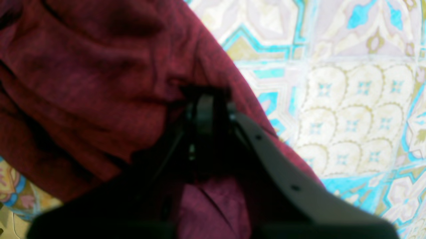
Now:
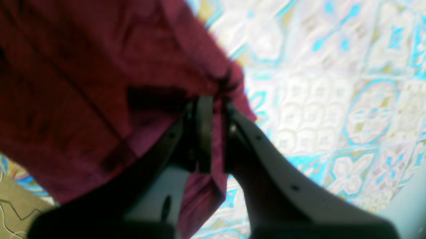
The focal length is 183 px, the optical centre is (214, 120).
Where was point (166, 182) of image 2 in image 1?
on the gripper
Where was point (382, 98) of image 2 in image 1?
out of view
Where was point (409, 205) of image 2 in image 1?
out of view
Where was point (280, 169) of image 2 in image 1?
on the gripper
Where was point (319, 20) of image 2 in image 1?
out of view
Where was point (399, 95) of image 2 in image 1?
out of view
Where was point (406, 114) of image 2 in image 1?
out of view
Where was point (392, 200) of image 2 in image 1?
out of view
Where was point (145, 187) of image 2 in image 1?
on the gripper
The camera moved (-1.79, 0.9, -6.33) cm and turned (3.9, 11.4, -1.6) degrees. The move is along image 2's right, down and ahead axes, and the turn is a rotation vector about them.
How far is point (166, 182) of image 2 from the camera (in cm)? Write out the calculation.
In image 1: it moves with the camera, so can't triangulate
Estimated depth ≈ 6.9 cm
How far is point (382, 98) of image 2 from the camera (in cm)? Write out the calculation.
In image 1: out of view, so can't triangulate
Estimated depth ≈ 21.2 cm
